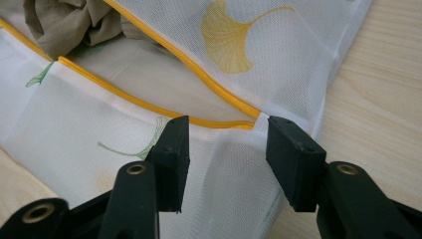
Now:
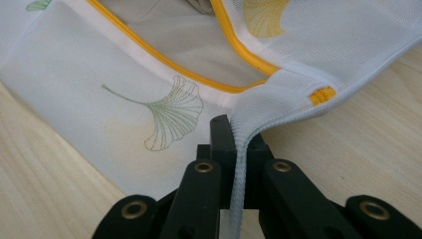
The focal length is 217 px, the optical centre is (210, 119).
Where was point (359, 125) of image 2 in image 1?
[320, 128]
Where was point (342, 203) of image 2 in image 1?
hidden
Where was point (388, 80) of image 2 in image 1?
[335, 84]
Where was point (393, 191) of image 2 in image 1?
hidden
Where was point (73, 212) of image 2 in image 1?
out of view
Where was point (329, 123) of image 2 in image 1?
hidden
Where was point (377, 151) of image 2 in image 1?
[341, 148]
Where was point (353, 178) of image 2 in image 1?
hidden
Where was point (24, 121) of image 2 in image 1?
[15, 183]
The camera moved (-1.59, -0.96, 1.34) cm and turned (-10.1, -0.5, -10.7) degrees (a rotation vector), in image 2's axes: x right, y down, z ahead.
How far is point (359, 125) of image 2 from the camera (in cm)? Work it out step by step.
Same point in image 1: (320, 128)
Lens distortion: small
Corrected for the turn = (320, 128) rotated by (10.1, 0.5, 10.7) degrees = (322, 110)
Parallax in x = 322 - 359 = -37 px
Pixels from centre = 322 - 210 = 112 px
Depth = (focal length · move right - pixels from centre · move ahead) / parallax = (217 · (-1.59) - 112 · 1.34) / (-37) = (-345.03 - 150.08) / (-37) = -495.11 / (-37) = 13.4 cm
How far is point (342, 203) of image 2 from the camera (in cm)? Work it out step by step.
Same point in image 1: hidden, so can't triangulate
Depth ≈ 11.7 cm
